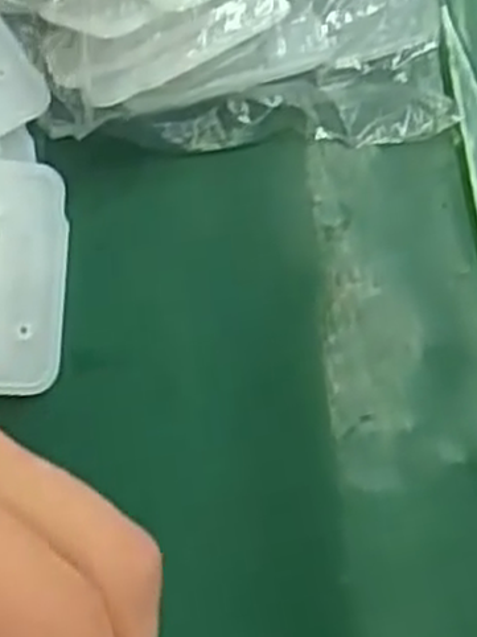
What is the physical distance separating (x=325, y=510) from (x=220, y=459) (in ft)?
0.103

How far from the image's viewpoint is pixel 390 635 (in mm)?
261

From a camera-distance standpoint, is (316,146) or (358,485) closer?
(358,485)

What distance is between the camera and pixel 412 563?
267 mm

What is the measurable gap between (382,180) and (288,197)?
0.030 m

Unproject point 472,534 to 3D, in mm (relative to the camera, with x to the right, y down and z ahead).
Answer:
(61, 56, 270)

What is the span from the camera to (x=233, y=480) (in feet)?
0.911

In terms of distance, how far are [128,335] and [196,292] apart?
0.023 metres

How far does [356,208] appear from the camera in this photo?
303mm

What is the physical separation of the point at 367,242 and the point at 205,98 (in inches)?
2.60

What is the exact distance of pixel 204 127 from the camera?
1.000 ft

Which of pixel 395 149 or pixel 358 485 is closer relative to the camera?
pixel 358 485

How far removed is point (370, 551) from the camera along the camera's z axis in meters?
0.269

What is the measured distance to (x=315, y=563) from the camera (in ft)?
0.883

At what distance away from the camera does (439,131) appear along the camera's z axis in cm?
30.8

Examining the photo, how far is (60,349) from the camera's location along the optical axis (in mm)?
289

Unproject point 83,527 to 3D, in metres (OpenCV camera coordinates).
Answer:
(-0.029, 0.039, 0.189)

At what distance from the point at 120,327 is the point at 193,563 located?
2.70 inches

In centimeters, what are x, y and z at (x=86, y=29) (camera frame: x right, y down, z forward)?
(-4.6, -8.7, 28.9)

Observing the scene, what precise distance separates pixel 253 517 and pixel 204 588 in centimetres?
2.2
